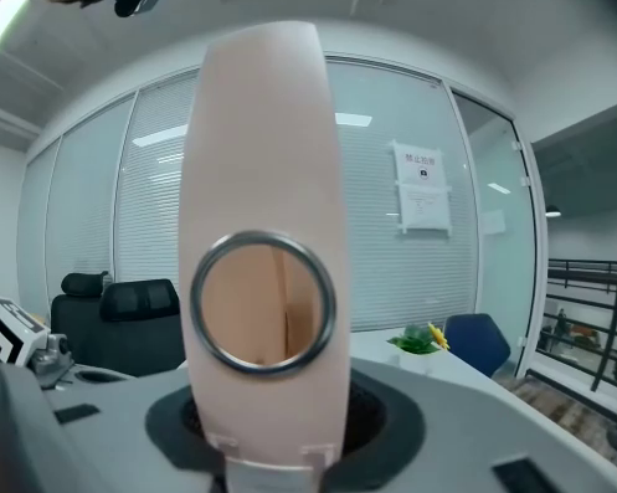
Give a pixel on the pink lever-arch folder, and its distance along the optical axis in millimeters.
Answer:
(260, 144), 62 millimeters

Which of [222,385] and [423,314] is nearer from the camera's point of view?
[222,385]

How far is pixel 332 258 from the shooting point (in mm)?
63

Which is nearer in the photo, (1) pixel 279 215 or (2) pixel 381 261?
(1) pixel 279 215

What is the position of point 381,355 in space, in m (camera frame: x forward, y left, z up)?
(0.627, -0.286, -0.405)

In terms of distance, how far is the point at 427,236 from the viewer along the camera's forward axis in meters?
0.933

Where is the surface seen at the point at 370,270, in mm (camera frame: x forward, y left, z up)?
(903, -305, -112)

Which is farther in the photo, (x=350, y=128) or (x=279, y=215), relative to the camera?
(x=350, y=128)

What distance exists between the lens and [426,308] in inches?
35.91

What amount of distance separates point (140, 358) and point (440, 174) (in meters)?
1.724

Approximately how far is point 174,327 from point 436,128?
1.800 m

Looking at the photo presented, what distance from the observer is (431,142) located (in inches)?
38.04

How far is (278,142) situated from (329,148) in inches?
0.74

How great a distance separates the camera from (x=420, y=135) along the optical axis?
0.963m

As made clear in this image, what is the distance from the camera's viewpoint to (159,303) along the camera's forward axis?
659 millimetres

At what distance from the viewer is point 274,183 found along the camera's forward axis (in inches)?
2.44

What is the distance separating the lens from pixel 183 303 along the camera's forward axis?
54 mm
